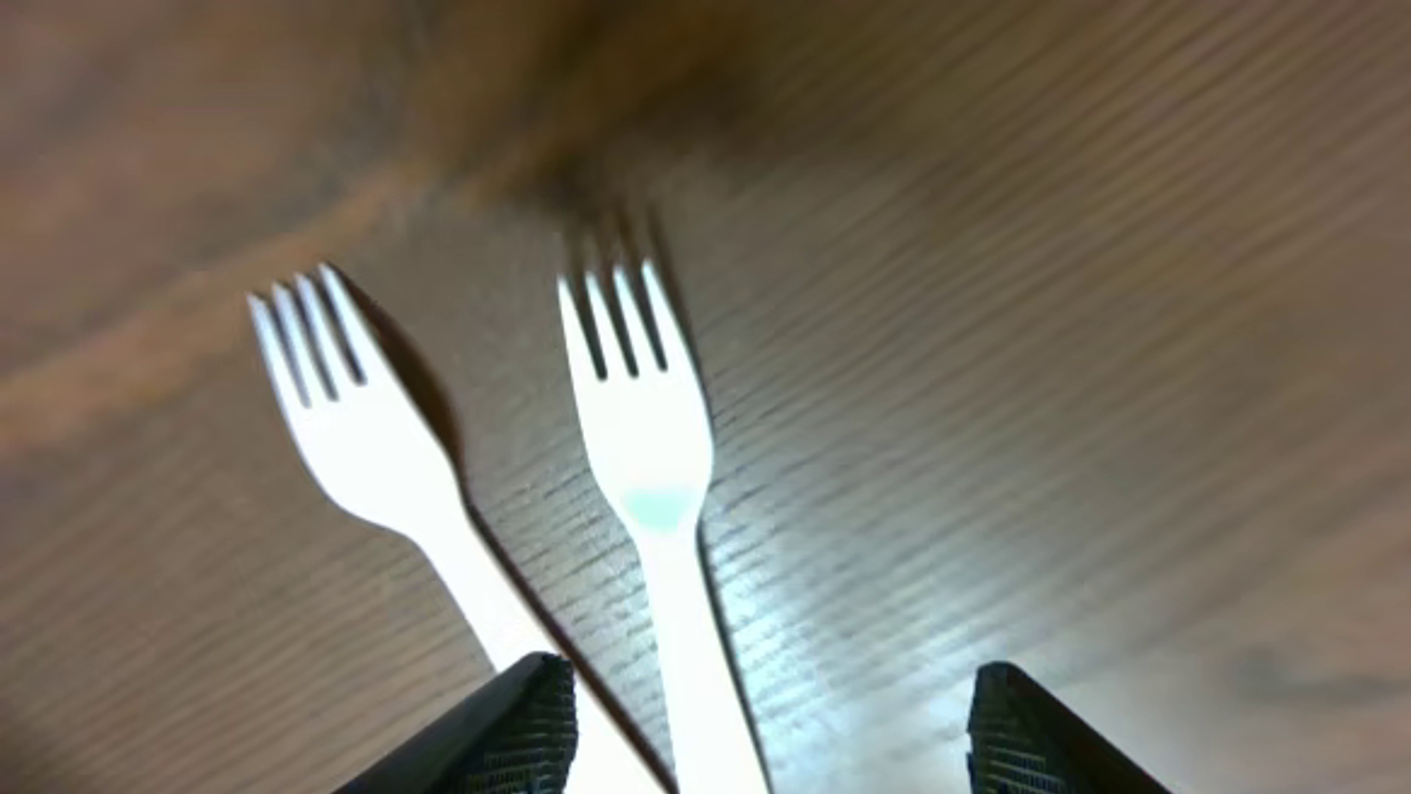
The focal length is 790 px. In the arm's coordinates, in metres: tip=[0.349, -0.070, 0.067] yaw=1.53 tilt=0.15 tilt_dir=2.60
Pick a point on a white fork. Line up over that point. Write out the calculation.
White fork: at (373, 456)
Spot straight below the gripper: (742, 485)
Offset right in the picture ≈ -0.077 m
Offset up in the picture ≈ 0.008 m
Picture right, in the arm's axes = (cos(yaw), sin(yaw)) = (cos(1.53), sin(1.53)) = (0.041, 0.999)
Picture up, in the arm's axes = (-sin(yaw), cos(yaw)) = (-0.999, 0.041)
Move = offset right * picture right + offset up * picture up = -0.077 * (0.041, 0.999) + 0.008 * (-0.999, 0.041) = (-0.011, -0.077) m
Target = tip + move = (0.349, -0.070) + (-0.011, -0.077) = (0.338, -0.147) m
Length of the move = sqrt((-0.011)^2 + (-0.077)^2) = 0.078 m
Lined up already (within 0.02 m)? 0.078 >= 0.02, so no
